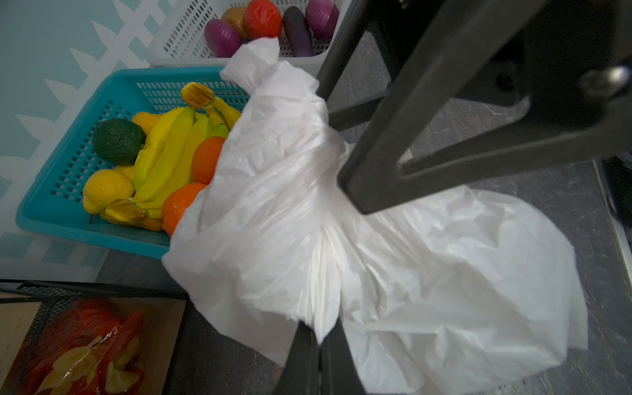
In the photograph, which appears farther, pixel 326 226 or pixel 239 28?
pixel 239 28

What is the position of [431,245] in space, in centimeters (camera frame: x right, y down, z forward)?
(3.7, 1.7, 7.3)

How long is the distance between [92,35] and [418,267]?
22.26 inches

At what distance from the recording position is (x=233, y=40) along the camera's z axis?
0.457m

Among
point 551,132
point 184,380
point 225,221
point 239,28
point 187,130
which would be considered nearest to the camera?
point 551,132

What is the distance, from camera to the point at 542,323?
73 mm

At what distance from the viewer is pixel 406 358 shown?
0.085m

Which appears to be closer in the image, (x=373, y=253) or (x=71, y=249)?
(x=373, y=253)

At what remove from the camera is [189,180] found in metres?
0.341

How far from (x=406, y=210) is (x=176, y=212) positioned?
0.247 m

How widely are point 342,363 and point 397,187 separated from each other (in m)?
0.048

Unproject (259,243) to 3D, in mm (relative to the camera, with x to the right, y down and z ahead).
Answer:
(-20, 16, 74)

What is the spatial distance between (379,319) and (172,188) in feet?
1.171

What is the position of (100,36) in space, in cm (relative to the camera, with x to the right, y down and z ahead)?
(-37.3, -24.4, 37.5)

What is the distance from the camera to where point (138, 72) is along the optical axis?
0.371m

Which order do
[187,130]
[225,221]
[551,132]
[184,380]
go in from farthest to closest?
1. [187,130]
2. [184,380]
3. [225,221]
4. [551,132]

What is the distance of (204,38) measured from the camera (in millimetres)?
479

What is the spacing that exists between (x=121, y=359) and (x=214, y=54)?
1.652ft

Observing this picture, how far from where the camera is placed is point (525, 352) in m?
0.076

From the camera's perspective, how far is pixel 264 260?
0.239 ft

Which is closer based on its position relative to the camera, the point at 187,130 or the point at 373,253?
the point at 373,253

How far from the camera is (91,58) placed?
1.196 ft

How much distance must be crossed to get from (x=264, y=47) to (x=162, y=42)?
437 mm
